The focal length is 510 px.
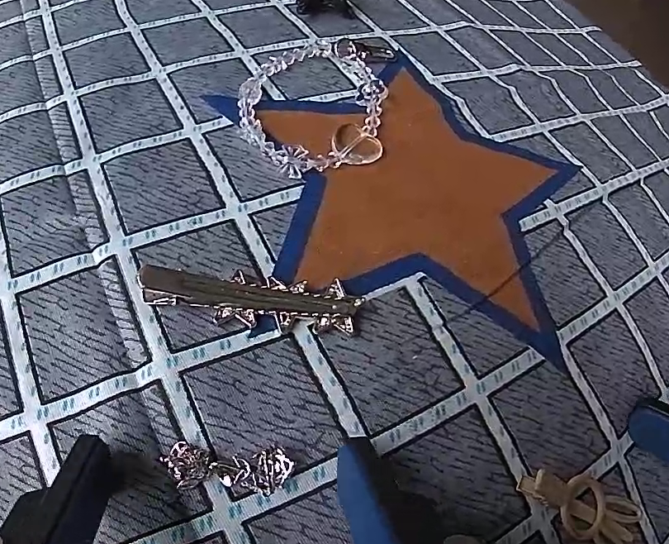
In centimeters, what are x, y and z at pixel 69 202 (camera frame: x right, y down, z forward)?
(-8.7, -2.5, 15.2)

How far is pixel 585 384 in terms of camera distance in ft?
0.509

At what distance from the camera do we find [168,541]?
0.104 metres

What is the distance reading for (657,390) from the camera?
0.161m

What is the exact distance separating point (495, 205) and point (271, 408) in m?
0.116

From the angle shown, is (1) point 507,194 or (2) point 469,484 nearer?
(2) point 469,484

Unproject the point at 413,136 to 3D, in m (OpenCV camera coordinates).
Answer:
(0.033, -0.055, 0.202)

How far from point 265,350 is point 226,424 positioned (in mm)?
24

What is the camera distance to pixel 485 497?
5.02 inches

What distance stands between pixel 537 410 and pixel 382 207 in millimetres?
85

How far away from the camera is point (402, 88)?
220 mm

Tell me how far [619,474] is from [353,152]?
14.8cm

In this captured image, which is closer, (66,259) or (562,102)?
(66,259)

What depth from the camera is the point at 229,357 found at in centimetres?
13.5

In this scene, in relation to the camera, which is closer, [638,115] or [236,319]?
[236,319]

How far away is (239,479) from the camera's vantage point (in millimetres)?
117

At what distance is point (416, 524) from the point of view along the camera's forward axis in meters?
0.086
